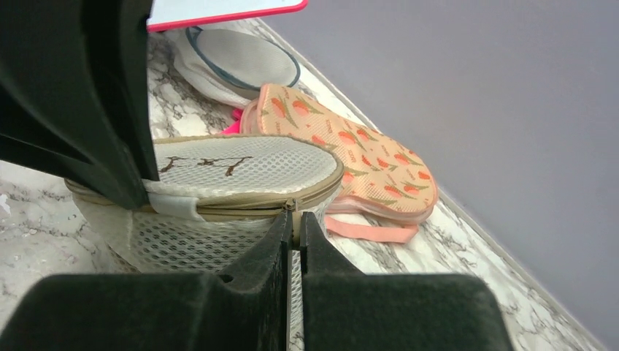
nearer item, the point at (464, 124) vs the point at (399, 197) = point at (399, 197)
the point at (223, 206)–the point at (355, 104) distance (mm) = 567
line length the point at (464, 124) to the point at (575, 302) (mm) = 349
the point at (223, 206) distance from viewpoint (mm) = 140
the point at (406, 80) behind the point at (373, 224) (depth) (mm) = 169
